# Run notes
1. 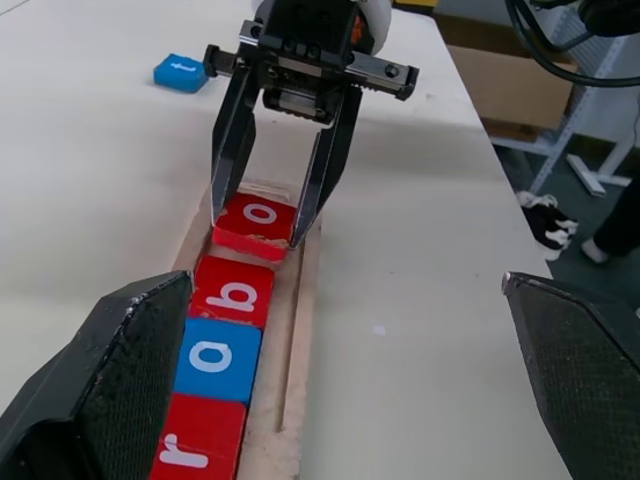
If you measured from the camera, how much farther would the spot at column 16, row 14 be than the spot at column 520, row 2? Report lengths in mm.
51 mm.
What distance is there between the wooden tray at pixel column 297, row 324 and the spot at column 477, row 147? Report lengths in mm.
225 mm.
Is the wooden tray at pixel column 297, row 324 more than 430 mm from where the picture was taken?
No.
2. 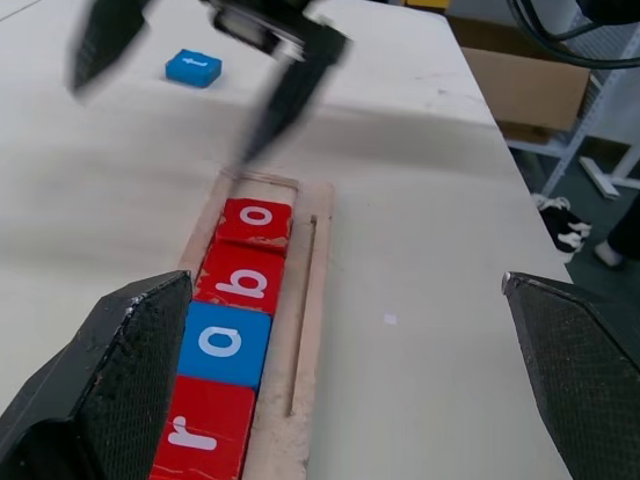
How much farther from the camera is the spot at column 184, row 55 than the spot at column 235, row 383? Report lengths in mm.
173 mm.
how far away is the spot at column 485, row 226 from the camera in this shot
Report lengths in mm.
259 mm.
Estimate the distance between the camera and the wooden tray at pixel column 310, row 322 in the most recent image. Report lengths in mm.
179 mm.
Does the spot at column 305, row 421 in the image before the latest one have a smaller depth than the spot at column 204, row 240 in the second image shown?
Yes.
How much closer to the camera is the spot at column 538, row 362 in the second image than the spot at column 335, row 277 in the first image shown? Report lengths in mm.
126 mm.
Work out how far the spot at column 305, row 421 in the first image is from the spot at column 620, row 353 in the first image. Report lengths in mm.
112 mm.
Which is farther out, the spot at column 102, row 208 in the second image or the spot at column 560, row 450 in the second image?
The spot at column 102, row 208 in the second image.
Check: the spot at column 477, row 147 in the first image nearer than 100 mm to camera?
No.
